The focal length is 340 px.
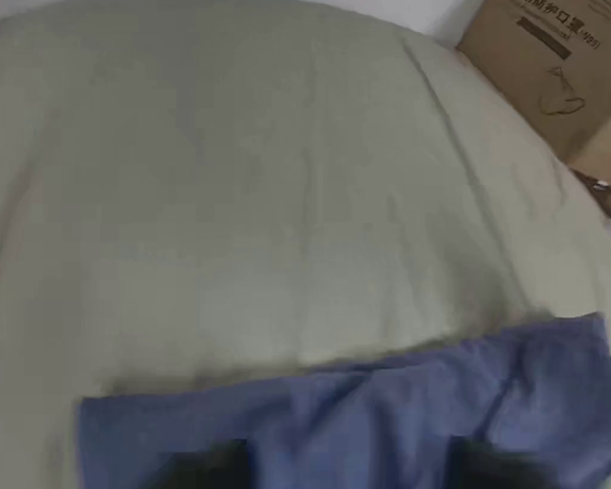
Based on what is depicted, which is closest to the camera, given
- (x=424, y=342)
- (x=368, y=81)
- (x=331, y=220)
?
(x=424, y=342)

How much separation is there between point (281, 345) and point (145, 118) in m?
0.271

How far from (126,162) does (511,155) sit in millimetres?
555

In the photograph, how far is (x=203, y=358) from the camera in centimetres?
19.2

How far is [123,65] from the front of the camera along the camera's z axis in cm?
37.9

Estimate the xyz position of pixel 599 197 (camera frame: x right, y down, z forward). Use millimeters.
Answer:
(678, -145, 593)

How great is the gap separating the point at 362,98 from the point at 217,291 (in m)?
0.351

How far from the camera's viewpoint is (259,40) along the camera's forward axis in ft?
1.646

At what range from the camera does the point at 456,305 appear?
264 mm

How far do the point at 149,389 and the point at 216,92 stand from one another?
12.90 inches

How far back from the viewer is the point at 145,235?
23.5cm

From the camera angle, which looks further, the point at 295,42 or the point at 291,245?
the point at 295,42

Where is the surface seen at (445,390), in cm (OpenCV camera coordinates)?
(7.5, 7.7, 15.9)

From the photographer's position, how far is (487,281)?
0.291 m

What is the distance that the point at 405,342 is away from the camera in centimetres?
22.9

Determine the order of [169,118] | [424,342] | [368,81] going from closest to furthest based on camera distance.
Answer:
[424,342], [169,118], [368,81]

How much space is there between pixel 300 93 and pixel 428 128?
0.185 metres

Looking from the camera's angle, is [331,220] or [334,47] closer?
[331,220]

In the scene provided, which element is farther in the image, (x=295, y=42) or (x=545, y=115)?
(x=545, y=115)

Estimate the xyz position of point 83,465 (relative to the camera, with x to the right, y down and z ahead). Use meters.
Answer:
(-0.118, 0.103, 0.124)

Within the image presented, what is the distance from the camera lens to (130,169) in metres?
0.271

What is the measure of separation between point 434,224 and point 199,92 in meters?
0.298

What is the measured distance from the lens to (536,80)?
2.228ft
